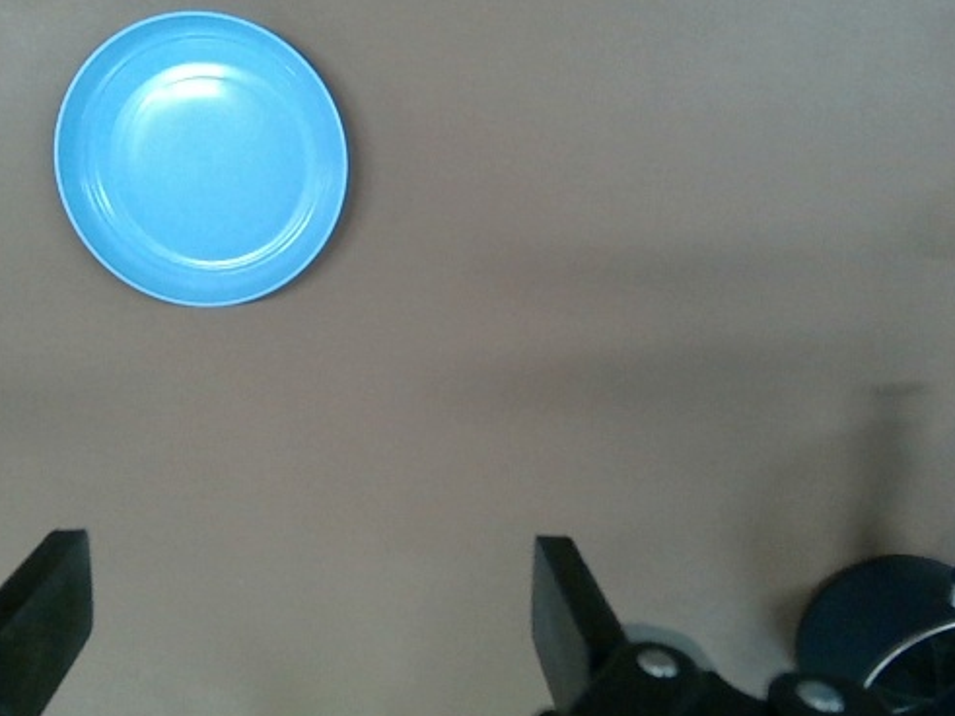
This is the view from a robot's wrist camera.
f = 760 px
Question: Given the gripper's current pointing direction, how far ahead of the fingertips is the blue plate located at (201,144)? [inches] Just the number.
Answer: 14.8

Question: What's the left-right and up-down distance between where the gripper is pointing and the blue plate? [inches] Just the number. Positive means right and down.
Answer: [-4.0, -4.4]

